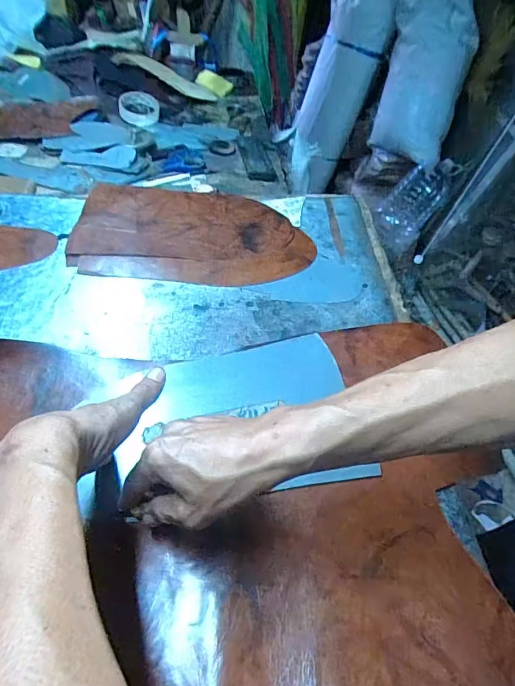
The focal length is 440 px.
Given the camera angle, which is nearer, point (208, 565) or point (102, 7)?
point (208, 565)

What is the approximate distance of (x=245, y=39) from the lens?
1.10 m

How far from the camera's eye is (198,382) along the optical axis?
47.3 cm

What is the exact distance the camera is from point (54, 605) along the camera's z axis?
14.4cm

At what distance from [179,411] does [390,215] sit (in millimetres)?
1631

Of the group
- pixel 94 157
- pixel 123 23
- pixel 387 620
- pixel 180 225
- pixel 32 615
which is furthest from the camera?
pixel 123 23

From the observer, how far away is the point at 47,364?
457 millimetres

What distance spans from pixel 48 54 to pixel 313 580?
1.23 m

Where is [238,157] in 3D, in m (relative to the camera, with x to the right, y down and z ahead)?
(-0.038, -0.358, 0.845)

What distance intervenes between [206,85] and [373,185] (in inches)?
48.57

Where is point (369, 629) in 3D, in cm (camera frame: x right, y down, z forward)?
(8.5, 21.8, 33.2)

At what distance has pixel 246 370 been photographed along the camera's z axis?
1.591 ft

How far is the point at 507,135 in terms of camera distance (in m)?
1.55

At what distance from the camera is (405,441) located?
0.903 ft

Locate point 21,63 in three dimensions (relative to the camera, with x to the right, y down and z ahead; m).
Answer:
(-0.542, -0.643, 1.004)

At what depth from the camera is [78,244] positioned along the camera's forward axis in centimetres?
59.9

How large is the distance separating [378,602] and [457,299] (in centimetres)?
171.0

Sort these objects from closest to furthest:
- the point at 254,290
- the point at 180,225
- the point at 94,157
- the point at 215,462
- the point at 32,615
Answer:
the point at 32,615
the point at 215,462
the point at 254,290
the point at 180,225
the point at 94,157

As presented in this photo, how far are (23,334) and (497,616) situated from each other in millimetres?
530

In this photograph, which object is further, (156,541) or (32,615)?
(156,541)

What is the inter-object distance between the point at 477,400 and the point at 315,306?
314mm

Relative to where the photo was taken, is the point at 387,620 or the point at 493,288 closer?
the point at 387,620

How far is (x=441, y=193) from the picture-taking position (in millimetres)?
1829
